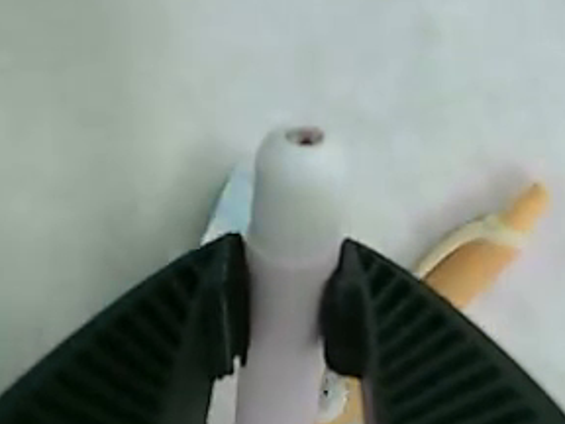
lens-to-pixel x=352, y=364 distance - 12.5 cm
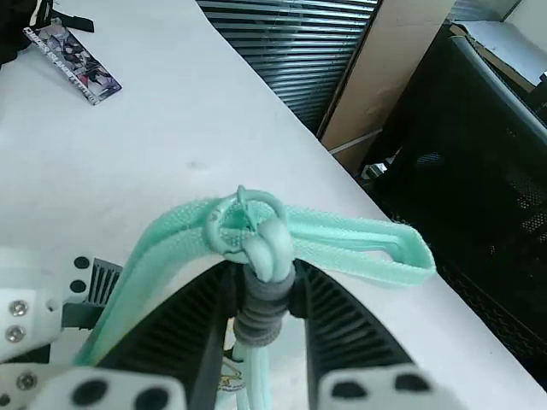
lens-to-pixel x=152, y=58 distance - 53.7 cm
